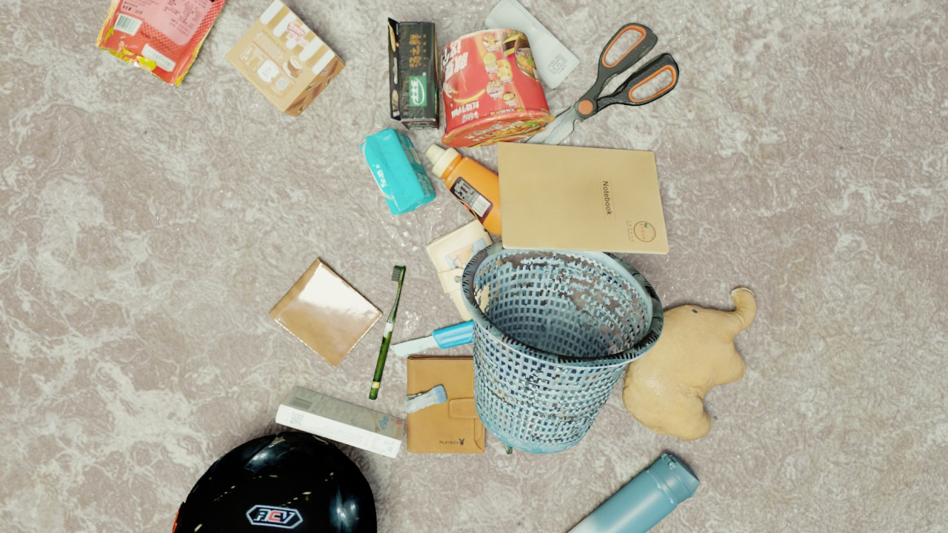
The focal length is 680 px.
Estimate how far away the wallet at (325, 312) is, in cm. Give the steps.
Endpoints: (292, 286), (357, 342)
Actual span ≈ 11.4 cm
Span in the image = sqrt((357 - 292)^2 + (342 - 286)^2) = 86 px
Depth = focal length * actual span / span in the image = 680 * 11.4 / 86 = 90.1 cm
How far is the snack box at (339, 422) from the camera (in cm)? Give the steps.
Endpoints: (281, 402), (402, 440)
Actual span ≈ 16.3 cm
Span in the image = sqrt((402 - 281)^2 + (440 - 402)^2) = 127 px
Depth = focal length * actual span / span in the image = 680 * 16.3 / 127 = 87.3 cm
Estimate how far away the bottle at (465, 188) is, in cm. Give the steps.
Endpoints: (426, 150), (501, 230)
Actual span ≈ 13.9 cm
Span in the image = sqrt((501 - 426)^2 + (230 - 150)^2) = 110 px
Depth = focal length * actual span / span in the image = 680 * 13.9 / 110 = 85.9 cm
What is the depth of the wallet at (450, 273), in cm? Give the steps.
Endpoints: (432, 240), (470, 319)
Actual span ≈ 11.5 cm
Span in the image = sqrt((470 - 432)^2 + (319 - 240)^2) = 88 px
Depth = focal length * actual span / span in the image = 680 * 11.5 / 88 = 88.9 cm
